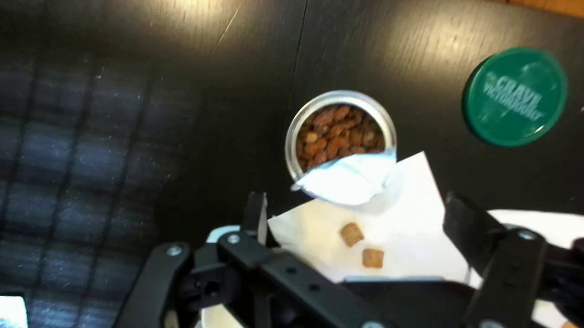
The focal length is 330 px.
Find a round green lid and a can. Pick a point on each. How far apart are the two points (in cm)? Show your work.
Round green lid: pixel (518, 85), depth ≈ 30.0 cm
Can: pixel (343, 97), depth ≈ 30.5 cm
Difference in the image plane ≈ 15.5 cm
Depth difference = 30.5 - 30.0 = 0.5 cm
Total distance = √(difference in the image plane² + depth difference²) = √(15.5² + 0.5²) = 15.5 cm
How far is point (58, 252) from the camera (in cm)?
34.6
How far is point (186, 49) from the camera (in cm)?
31.0
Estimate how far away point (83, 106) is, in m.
0.32
